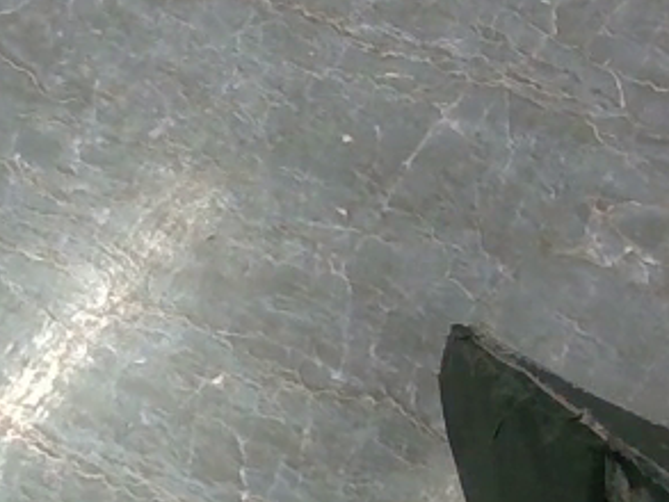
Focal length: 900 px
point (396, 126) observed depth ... 32 centimeters.
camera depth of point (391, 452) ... 31 centimeters.
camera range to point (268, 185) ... 32 centimeters.
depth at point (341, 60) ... 32 centimeters.
